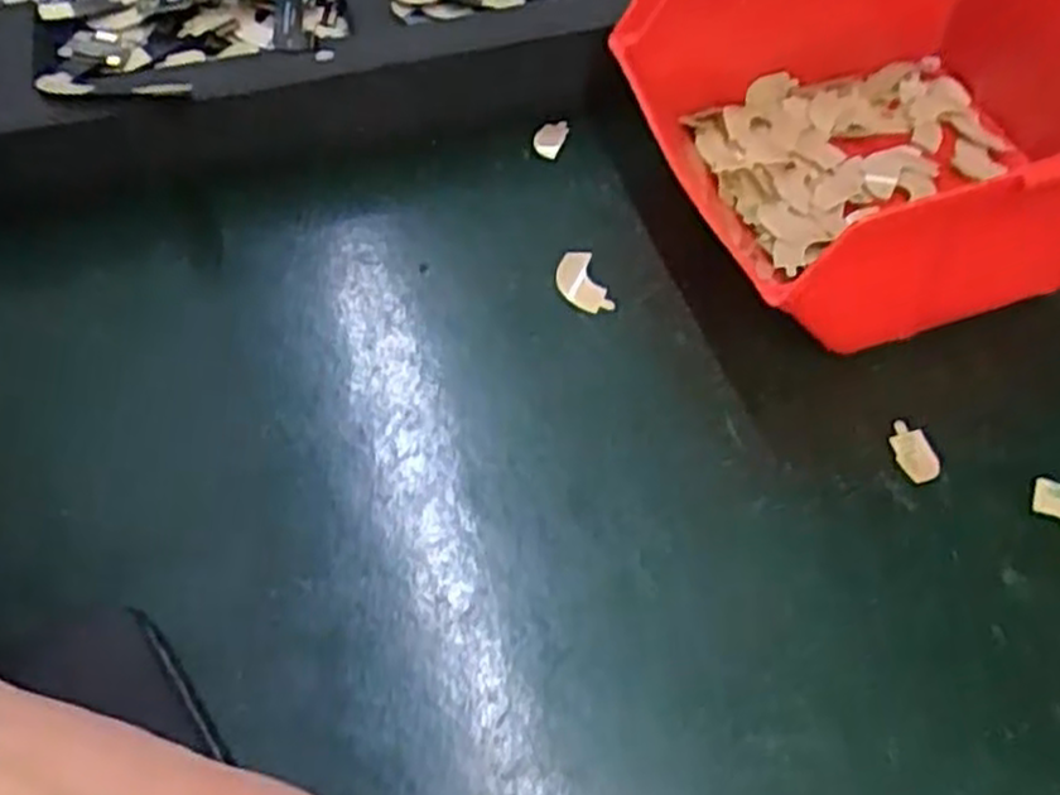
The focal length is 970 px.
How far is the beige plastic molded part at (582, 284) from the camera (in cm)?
29.7
